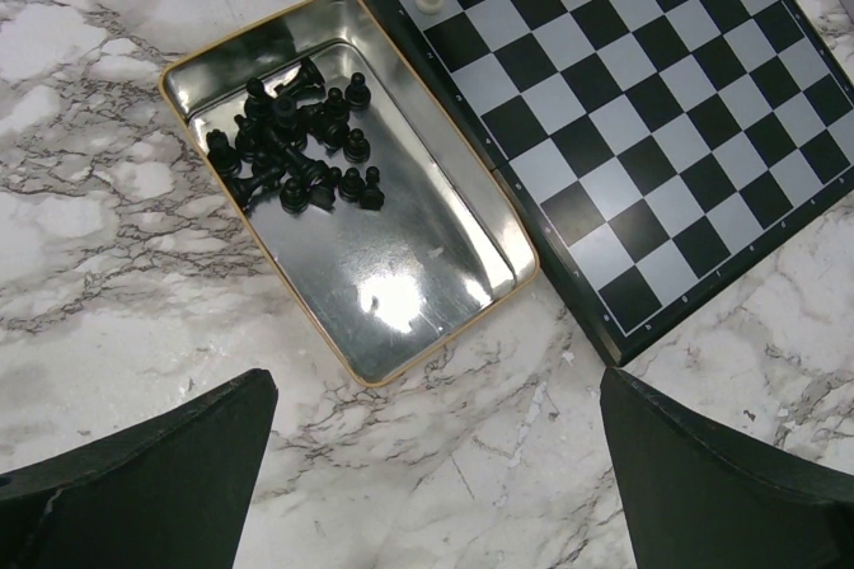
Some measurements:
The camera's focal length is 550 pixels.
Input: What is the remaining forward travel for the fingers to reach the black chessmen at pixel x=300, y=140? Use centimetres. Round it.
Output: 20 cm
Input: How far sideways must you move the gripper to be aligned with the black chessmen at pixel x=300, y=140? Use centimetres. Round it.
Output: 8 cm to the left
